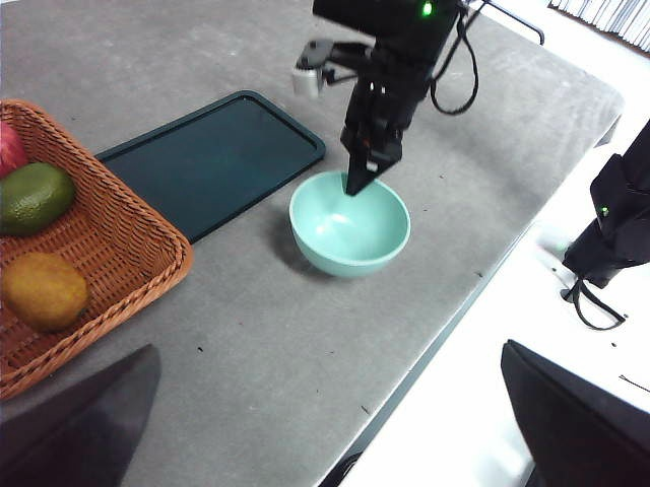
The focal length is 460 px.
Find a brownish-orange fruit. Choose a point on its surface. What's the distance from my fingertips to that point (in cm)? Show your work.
Where the fingertips would meet: pixel (336, 354), depth ~ 12.3 cm
Brownish-orange fruit: pixel (43, 290), depth ~ 36.8 cm
Ahead = object depth - fingertip depth = 36.8 - 12.3 = 24.5 cm
Right of the fingertips ~ -23.1 cm
Down from the fingertips ~ 0.7 cm
Total distance = sqrt(ahead**2 + right**2 + down**2) = sqrt(24.5**2 + (-23.1)**2 + 0.7**2) = 33.7 cm
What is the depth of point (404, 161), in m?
0.636
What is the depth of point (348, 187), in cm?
49.1
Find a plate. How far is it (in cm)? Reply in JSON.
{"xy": [212, 157], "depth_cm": 56.7}
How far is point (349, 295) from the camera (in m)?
0.485
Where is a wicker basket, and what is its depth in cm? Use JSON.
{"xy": [142, 255], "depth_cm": 43.6}
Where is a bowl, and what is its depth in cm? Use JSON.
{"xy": [350, 225], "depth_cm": 51.7}
